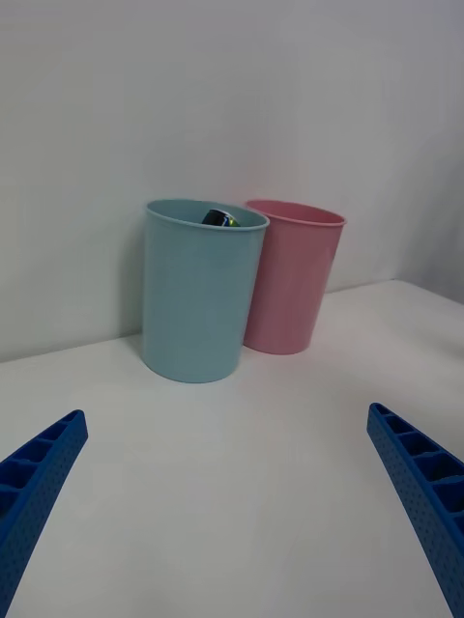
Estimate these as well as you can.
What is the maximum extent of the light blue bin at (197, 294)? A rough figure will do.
roughly 0.26 metres
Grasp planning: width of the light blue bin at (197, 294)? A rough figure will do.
roughly 0.14 metres
